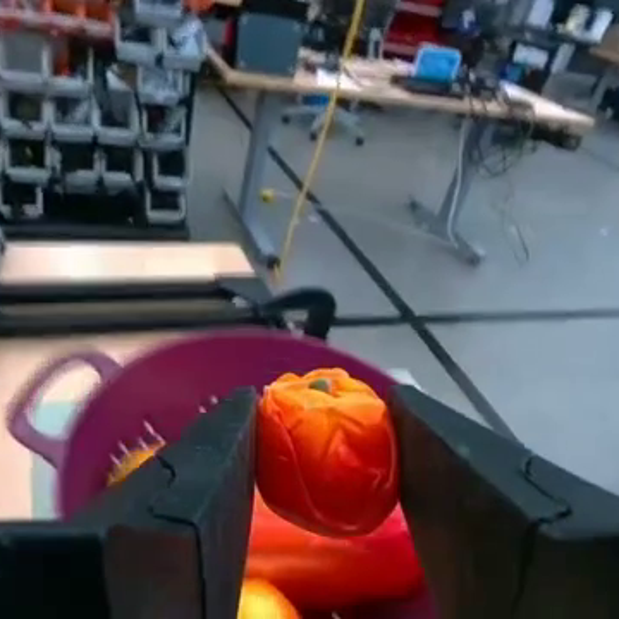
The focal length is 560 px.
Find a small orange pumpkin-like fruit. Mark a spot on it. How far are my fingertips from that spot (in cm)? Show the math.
Where the fingertips would meet: at (320, 405), depth ≈ 10.9 cm
Small orange pumpkin-like fruit: at (325, 441), depth ≈ 9.1 cm
Ahead = object depth − fingertip depth = 9.1 − 10.9 = -1.8 cm
Right of the fingertips ≈ -0.1 cm
Down from the fingertips ≈ 0.3 cm
Straight-line distance = √(ahead² + right² + down²) = √((-1.8)² + (-0.1)² + 0.3²) = 1.8 cm
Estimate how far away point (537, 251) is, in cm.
310.1
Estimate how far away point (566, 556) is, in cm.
5.2
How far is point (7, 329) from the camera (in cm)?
53.4
